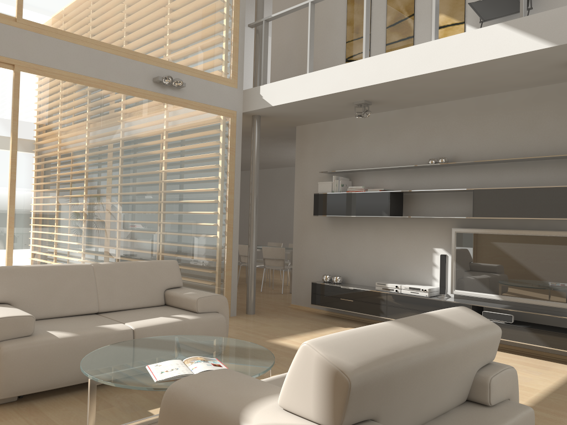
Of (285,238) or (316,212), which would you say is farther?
(285,238)

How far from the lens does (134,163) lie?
5.44 meters

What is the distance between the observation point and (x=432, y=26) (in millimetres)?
4676

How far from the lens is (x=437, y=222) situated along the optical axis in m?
5.71

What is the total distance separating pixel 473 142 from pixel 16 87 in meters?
4.69

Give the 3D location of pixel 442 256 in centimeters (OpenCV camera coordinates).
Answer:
(178, 49, 550)

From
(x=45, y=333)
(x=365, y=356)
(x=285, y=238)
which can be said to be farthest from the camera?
(x=285, y=238)

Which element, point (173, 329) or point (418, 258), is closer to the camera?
point (173, 329)

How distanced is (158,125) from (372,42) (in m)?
2.99

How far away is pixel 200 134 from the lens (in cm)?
607

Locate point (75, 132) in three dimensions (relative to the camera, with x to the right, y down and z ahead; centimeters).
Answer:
(-211, -81, 498)

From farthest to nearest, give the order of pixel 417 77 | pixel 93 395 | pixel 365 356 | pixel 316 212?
pixel 316 212
pixel 417 77
pixel 93 395
pixel 365 356

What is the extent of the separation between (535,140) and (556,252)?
3.74ft

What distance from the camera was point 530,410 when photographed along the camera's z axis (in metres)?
2.30

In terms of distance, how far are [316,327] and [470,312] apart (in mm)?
3599

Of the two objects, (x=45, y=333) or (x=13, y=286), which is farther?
(x=13, y=286)

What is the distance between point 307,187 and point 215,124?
171 cm

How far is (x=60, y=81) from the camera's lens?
487 cm

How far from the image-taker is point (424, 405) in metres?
1.97

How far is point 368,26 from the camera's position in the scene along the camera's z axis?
5265 mm

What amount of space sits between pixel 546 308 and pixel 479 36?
8.87 feet

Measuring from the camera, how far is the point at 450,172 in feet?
18.4

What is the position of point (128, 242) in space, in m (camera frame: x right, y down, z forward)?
(-1.71, 0.33, 5.39)
